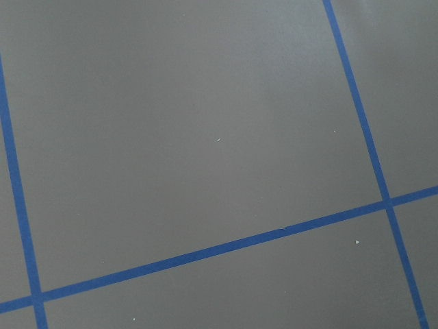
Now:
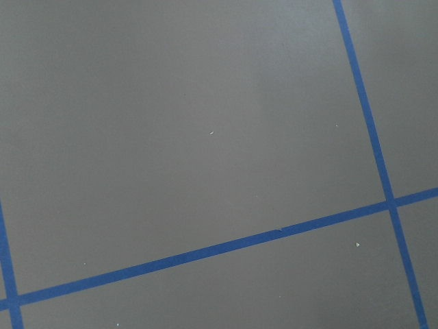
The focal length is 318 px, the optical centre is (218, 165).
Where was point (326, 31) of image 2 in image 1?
[323, 44]
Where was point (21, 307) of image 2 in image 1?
[44, 303]
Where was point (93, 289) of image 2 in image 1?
[111, 286]
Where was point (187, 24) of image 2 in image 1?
[194, 40]
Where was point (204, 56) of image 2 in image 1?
[211, 69]
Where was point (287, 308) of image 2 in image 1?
[292, 302]
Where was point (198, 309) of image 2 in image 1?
[208, 304]
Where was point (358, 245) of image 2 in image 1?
[357, 242]
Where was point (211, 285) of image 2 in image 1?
[220, 281]
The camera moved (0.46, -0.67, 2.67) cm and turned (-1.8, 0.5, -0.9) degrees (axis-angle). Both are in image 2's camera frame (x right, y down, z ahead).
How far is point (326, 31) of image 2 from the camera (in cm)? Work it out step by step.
Match in image 1: (323, 44)
Lens distortion: small
Without the rotation = (323, 44) rotated by (1.8, -0.5, 0.9) degrees = (323, 34)
Shift in x = 323 − 326 = -3 px, too small to triangulate
Estimated depth ≈ 37.2 cm
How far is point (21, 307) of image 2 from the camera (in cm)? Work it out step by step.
Match in image 1: (44, 303)
Lens distortion: small
Without the rotation = (44, 303) rotated by (1.8, -0.5, 0.9) degrees = (41, 289)
Shift in x = 41 − 21 = 20 px
Pixels from centre = 41 − 218 = -177 px
Depth = (focal length × move right − pixels from centre × move ahead) / shift = (318 × 0.46 − (-177) × 2.67) / 20 = (146.28 − (-472.59)) / 20 = 618.87 / 20 = 30.9 cm
